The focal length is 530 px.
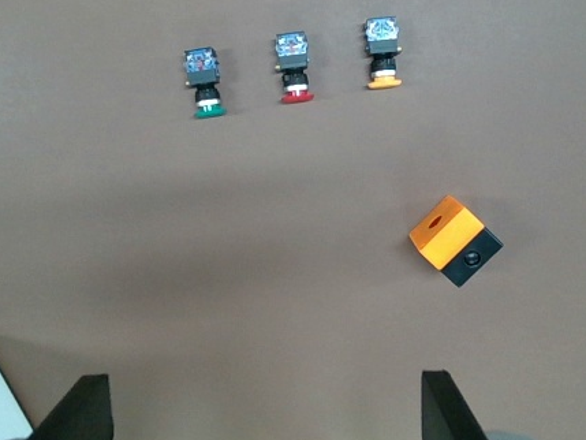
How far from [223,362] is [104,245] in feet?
0.72

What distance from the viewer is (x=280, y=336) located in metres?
0.71

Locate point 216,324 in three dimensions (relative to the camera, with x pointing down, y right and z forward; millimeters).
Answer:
(137, -101, 708)

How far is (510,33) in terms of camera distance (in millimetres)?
607

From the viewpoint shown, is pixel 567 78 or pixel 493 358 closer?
pixel 567 78

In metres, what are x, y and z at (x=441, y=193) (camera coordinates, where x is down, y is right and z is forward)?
(-0.034, 0.186, 0.655)

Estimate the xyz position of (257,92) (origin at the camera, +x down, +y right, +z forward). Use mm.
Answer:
(-155, -43, 634)

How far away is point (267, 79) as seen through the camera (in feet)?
2.07

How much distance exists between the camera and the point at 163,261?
69.0 centimetres

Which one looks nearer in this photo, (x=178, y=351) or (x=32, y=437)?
(x=32, y=437)

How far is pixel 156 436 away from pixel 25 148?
1.399ft

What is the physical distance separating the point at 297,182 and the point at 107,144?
9.50 inches

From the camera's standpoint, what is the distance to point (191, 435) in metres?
0.75

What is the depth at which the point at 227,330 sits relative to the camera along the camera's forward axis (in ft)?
2.33

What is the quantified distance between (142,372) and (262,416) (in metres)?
0.17

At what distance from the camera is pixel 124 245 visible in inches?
27.05

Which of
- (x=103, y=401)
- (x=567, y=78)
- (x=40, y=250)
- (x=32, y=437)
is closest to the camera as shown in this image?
(x=32, y=437)

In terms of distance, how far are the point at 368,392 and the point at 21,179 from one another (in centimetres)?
53.2

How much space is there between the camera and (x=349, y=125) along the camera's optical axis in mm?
640

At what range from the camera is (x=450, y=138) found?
2.097 feet

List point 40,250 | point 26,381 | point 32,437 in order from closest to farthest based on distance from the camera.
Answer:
point 32,437 < point 40,250 < point 26,381

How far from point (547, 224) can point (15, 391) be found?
2.435 feet

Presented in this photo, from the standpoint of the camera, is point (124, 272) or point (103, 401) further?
point (124, 272)
